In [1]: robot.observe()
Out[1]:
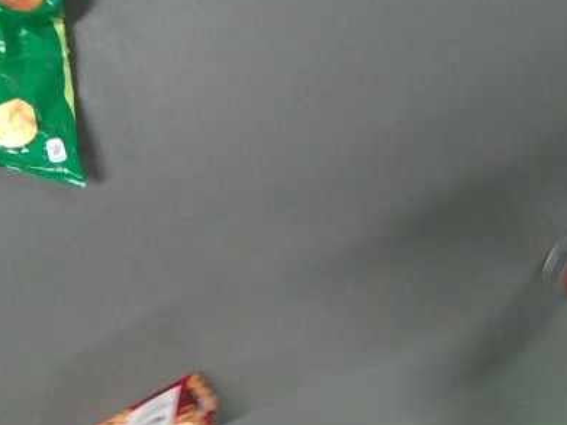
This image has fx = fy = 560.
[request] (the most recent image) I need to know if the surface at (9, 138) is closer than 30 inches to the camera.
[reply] Yes
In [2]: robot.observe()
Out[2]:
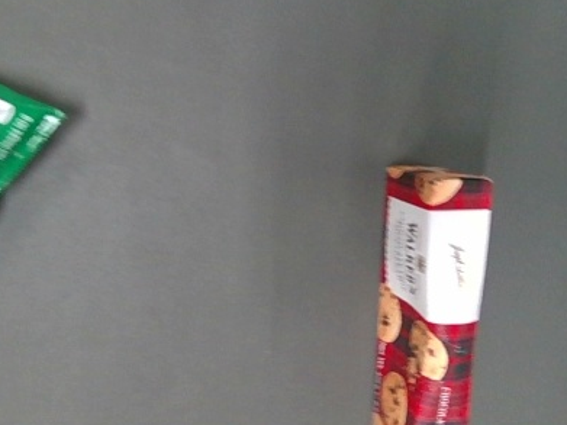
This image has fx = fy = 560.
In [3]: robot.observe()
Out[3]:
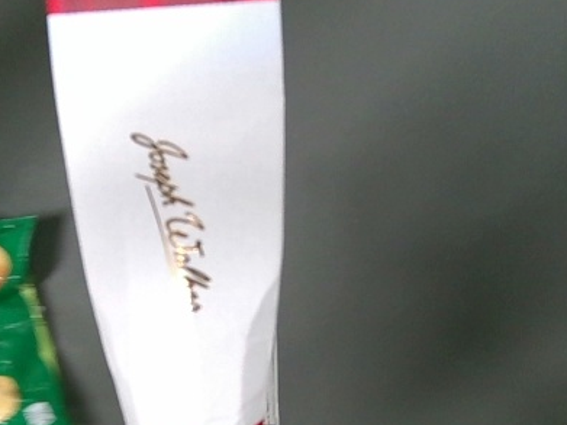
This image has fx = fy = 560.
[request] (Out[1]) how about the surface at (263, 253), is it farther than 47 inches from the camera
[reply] No
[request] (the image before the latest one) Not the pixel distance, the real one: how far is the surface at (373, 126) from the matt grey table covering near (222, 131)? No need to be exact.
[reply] 4 inches or so.
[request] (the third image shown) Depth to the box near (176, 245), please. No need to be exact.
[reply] Estimated at 4 inches.
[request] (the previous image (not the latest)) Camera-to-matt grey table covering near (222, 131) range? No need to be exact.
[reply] Looks like 16 inches.
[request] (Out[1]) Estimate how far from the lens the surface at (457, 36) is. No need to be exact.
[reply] It's 20 inches away.
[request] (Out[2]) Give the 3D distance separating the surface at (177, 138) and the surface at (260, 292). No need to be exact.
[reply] 5 inches or so.
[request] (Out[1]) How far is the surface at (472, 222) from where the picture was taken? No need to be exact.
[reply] It's roughly 22 inches from the lens.
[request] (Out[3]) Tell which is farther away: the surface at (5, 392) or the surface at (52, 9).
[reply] The surface at (5, 392).
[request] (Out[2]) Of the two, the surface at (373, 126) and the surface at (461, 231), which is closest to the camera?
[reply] The surface at (461, 231) is closer to the camera.
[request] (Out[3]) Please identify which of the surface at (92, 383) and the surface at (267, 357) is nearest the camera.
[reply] It's the surface at (267, 357).
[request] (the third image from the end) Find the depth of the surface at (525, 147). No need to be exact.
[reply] About 21 inches.
